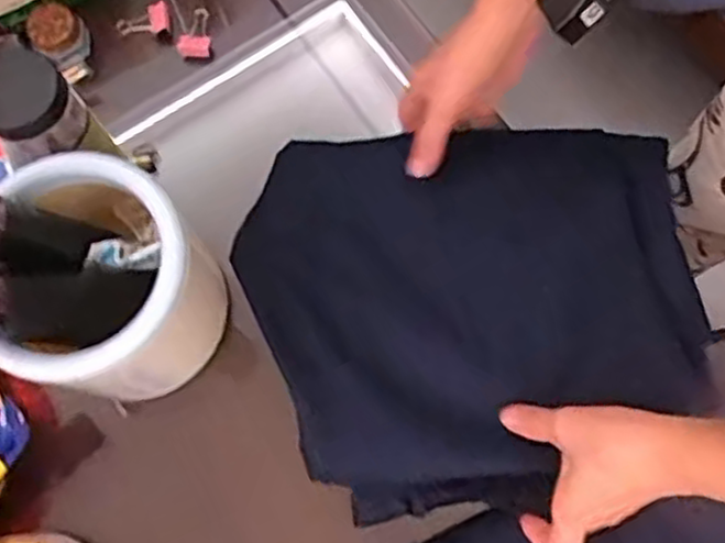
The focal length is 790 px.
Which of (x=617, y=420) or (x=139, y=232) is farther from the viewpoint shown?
(x=139, y=232)

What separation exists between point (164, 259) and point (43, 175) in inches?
3.43

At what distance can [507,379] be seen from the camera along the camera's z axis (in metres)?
0.517

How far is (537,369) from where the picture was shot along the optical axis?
1.694 feet

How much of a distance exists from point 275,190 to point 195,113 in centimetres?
227.8

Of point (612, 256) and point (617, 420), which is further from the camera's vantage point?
point (612, 256)

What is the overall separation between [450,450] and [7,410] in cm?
27.7

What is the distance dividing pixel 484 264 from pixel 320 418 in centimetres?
14.9

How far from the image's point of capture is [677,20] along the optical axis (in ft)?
2.783

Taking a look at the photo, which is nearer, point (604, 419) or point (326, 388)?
point (604, 419)

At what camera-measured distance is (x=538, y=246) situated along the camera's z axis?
53.5 cm

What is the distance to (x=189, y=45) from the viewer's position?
1.985 ft

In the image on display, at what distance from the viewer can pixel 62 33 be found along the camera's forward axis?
0.591 m

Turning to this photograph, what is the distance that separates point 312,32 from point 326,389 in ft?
8.089

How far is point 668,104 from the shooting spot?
884 millimetres

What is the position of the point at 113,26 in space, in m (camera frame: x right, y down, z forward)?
(-0.205, -0.202, 0.638)

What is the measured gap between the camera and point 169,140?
2713 mm

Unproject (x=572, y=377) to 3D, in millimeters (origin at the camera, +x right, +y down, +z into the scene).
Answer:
(134, 67, 512)

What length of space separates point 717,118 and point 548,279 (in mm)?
239

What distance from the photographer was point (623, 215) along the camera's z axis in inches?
20.67

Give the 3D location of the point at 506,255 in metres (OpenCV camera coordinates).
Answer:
(0.098, -0.011, 0.536)
